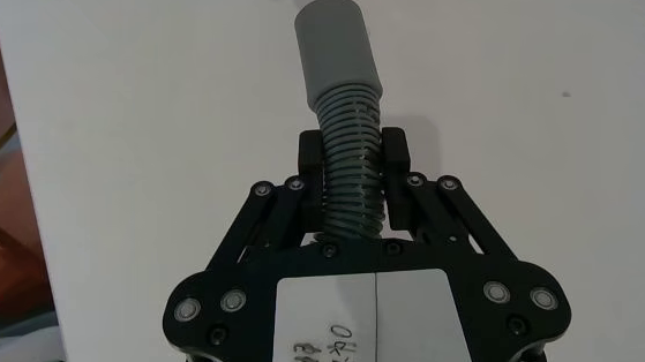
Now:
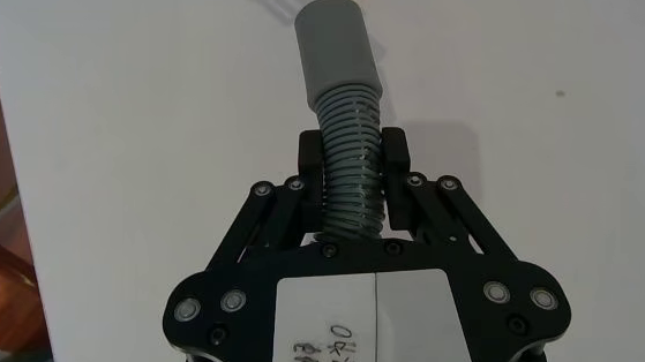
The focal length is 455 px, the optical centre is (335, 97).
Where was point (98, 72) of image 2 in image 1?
[103, 34]
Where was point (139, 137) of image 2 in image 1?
[143, 104]
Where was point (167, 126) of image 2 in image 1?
[174, 95]
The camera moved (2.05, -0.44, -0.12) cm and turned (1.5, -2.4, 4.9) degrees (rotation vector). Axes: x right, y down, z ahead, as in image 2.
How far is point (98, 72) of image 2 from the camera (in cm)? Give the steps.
Same point in image 1: (103, 34)
Lens distortion: small
With the camera's turn undone = (103, 34) rotated by (-1.5, 2.4, -4.9) degrees = (123, 66)
Shift in x = 123 − 98 = 25 px
Pixels from centre = 123 − 335 = -212 px
Depth = (focal length × move right − pixels from centre × move ahead) / shift = (455 × 2.05 − (-212) × (-0.12)) / 25 = (932.75 − 25.44) / 25 = 907.31 / 25 = 36.3 cm
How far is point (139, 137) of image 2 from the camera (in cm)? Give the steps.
Same point in image 1: (143, 104)
Lens distortion: small
With the camera's turn undone = (143, 104) rotated by (-1.5, 2.4, -4.9) degrees = (167, 131)
Shift in x = 167 − 139 = 28 px
Pixels from centre = 167 − 335 = -168 px
Depth = (focal length × move right − pixels from centre × move ahead) / shift = (455 × 2.05 − (-168) × (-0.12)) / 28 = (932.75 − 20.16) / 28 = 912.59 / 28 = 32.6 cm
